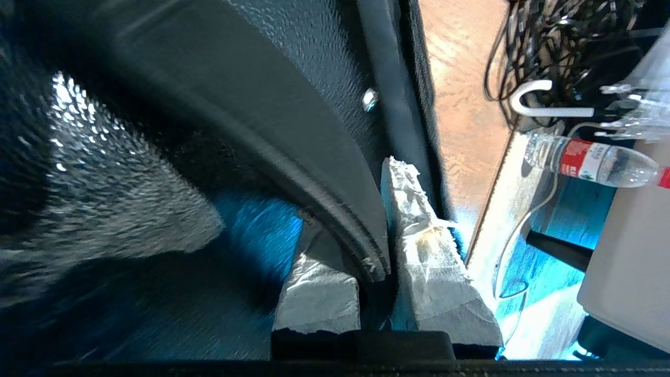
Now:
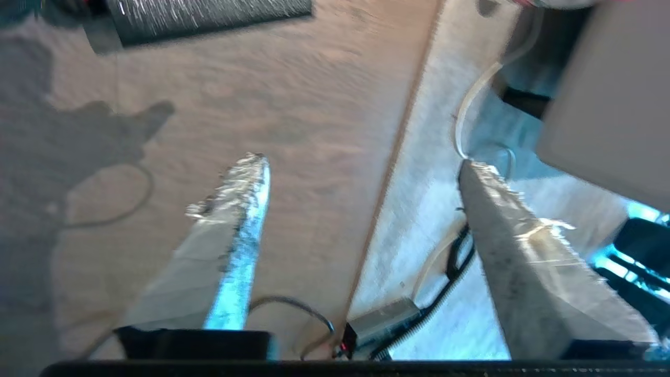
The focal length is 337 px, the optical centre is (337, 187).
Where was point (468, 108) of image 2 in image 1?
[506, 255]
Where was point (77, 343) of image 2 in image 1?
out of view
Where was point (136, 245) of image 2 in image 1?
out of view
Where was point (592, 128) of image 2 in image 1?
[641, 286]
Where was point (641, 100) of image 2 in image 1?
out of view
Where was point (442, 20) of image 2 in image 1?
[499, 185]
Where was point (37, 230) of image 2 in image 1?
out of view
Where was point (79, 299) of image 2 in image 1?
out of view
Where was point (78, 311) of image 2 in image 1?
out of view
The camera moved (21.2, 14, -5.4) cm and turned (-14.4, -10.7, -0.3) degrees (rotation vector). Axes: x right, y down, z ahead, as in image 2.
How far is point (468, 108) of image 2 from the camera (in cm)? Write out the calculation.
Match in image 1: (506, 255)
Lens distortion: small
With the camera's turn undone = (506, 255) rotated by (14.4, 10.7, 0.3) degrees = (589, 173)
Disparity in x = 589 − 468 = 121 px
Pixels from centre = 589 − 337 = 252 px
Depth = (focal length × move right − pixels from centre × move ahead) / disparity = (337 × 21.2 − 252 × (-5.4)) / 121 = (7144.4 − (-1360.8)) / 121 = 8505.2 / 121 = 70.3 cm
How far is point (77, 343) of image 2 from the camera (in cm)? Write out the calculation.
Match in image 1: out of view, so can't triangulate
Depth by eye ≈ 46.9 cm
